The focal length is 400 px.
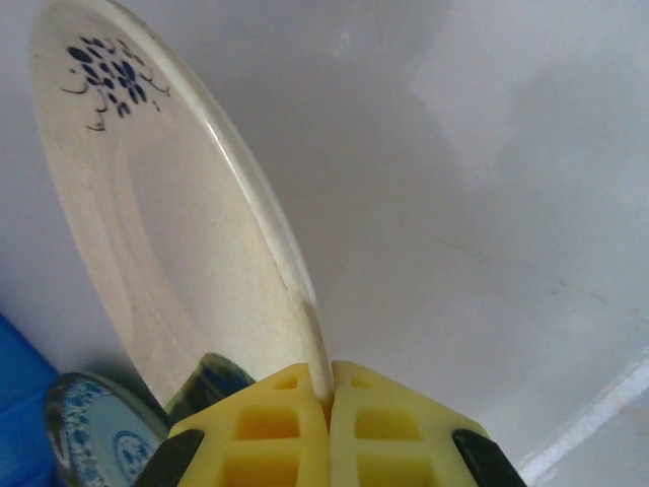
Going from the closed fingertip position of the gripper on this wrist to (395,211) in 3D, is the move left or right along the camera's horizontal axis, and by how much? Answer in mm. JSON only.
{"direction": "right", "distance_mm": 22}

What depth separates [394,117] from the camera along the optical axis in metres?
0.119

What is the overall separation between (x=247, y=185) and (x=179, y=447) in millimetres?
43

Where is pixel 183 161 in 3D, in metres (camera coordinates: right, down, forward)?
(-0.042, -0.025, 0.119)

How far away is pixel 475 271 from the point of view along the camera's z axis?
12.0 cm

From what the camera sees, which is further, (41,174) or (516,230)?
(41,174)

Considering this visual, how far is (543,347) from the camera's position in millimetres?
116

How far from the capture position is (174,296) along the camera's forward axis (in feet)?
0.495

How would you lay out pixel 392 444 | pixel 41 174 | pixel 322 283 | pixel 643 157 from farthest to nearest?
pixel 41 174 > pixel 322 283 > pixel 643 157 > pixel 392 444

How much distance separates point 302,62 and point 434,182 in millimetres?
58

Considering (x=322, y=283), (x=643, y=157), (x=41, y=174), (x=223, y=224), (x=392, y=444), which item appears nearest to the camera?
(x=392, y=444)

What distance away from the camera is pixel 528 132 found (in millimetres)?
103

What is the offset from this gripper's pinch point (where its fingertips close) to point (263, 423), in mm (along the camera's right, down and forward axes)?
(-12, -1, -23)

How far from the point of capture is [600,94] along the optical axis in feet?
0.308

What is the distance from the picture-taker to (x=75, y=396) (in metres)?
0.258

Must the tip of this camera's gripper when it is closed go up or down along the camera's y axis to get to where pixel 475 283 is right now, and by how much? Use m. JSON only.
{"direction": "up", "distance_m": 0.021}

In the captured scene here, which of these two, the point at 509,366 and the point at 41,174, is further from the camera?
the point at 41,174

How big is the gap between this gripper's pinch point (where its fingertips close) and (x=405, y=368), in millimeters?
55

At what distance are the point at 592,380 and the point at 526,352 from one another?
18 mm

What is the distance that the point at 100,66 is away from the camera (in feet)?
0.373

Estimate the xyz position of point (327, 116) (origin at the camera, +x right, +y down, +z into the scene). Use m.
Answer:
(0.001, -0.041, 0.130)

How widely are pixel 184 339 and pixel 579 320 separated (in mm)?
134

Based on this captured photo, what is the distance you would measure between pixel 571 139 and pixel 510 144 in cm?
1.4

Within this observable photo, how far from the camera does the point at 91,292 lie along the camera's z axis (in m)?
0.229

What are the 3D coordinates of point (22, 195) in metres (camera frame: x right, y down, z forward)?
(-0.181, -0.029, 0.239)

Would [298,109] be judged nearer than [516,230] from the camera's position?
No

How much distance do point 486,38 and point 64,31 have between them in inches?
4.50
